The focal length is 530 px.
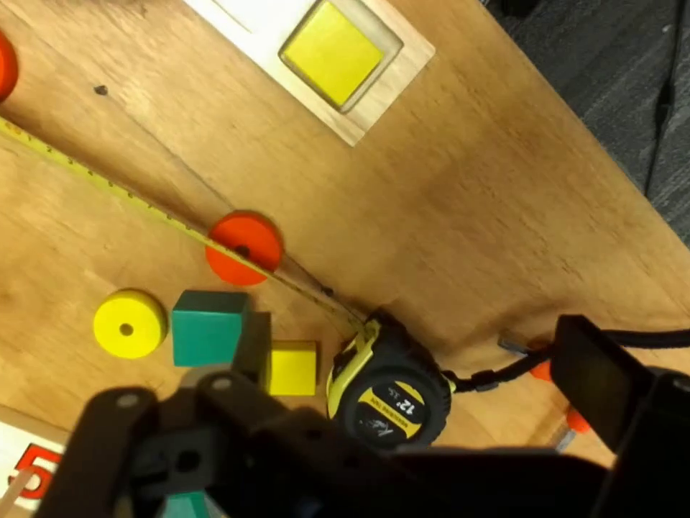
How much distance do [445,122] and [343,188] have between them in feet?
0.18

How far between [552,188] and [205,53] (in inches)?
6.86

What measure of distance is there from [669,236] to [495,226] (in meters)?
0.09

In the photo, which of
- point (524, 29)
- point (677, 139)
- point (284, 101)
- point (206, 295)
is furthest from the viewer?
point (677, 139)

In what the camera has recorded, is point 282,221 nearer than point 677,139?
Yes

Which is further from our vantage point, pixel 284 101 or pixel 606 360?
pixel 284 101

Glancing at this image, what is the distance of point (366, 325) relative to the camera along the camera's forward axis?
0.27 m

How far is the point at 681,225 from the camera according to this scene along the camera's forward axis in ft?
4.07

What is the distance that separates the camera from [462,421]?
312mm

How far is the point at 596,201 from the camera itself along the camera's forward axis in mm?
265

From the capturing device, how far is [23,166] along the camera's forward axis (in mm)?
244

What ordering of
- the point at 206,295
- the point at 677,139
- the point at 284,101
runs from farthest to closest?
the point at 677,139 → the point at 206,295 → the point at 284,101

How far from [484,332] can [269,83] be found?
170 mm

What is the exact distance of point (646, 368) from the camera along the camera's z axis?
0.428ft

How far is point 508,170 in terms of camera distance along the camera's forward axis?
258 millimetres

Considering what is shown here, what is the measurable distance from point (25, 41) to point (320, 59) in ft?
0.43

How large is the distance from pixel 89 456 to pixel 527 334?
24.9 centimetres

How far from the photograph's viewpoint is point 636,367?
13.1 cm

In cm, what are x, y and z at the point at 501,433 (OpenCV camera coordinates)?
(9.2, 10.3, 31.7)

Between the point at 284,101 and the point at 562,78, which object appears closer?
the point at 284,101

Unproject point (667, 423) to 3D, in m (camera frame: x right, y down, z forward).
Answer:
(0.058, 0.030, 0.099)

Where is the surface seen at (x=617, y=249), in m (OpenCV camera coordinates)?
(0.137, -0.005, 0.276)

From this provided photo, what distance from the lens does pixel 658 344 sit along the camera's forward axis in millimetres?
289
